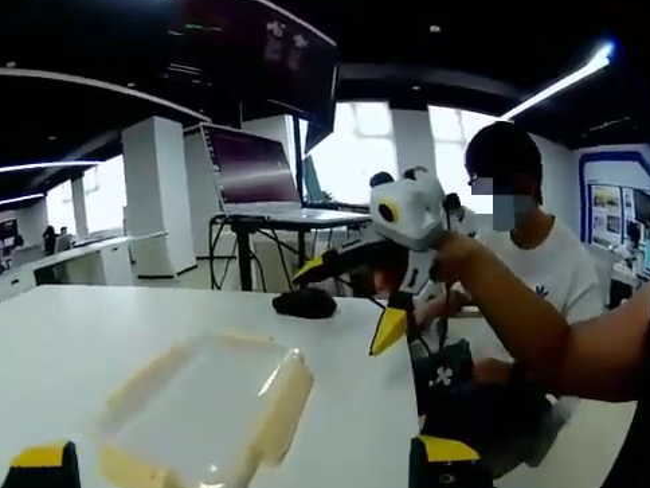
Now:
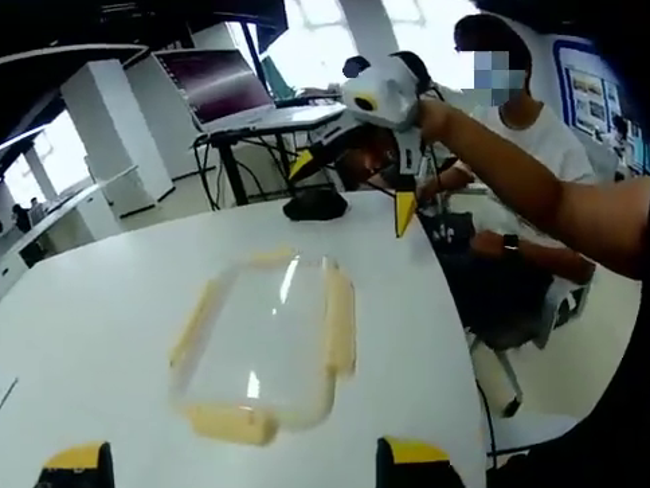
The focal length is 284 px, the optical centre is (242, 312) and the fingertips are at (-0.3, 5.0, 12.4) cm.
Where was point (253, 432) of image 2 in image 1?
[153, 487]
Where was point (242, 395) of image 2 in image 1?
[161, 453]
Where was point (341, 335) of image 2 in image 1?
[279, 421]
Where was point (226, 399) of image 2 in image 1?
[143, 451]
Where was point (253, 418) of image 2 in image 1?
[155, 473]
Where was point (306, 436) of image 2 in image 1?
out of view
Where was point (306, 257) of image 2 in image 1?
[276, 344]
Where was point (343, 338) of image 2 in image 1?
[280, 424]
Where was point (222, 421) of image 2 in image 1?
[127, 468]
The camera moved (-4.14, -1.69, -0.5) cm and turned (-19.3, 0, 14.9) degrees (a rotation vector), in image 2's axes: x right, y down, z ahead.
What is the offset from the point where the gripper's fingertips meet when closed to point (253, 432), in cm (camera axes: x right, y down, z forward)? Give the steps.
Same point in image 1: (153, 487)
Lens distortion: too large to triangulate
Depth ≈ 18.5 cm
Right of the camera ≈ 0.8 cm
Down from the camera ≈ 8.3 cm
From the fingertips = (right, down, depth) - fingertips = (0.8, 8.3, 18.5) - (-0.3, 5.0, 12.4) = (1.1, 3.3, 6.1) cm
Would the fingertips close on that exact spot? no
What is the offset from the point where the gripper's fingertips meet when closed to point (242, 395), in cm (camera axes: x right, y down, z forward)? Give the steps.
Same point in image 1: (161, 453)
Lens distortion: too large to triangulate
Depth ≈ 21.8 cm
Right of the camera ≈ 0.0 cm
Down from the camera ≈ 6.6 cm
From the fingertips = (right, down, depth) - fingertips = (0.0, 6.6, 21.8) - (-0.3, 5.0, 12.4) = (0.3, 1.6, 9.4) cm
Would the fingertips close on that exact spot? no
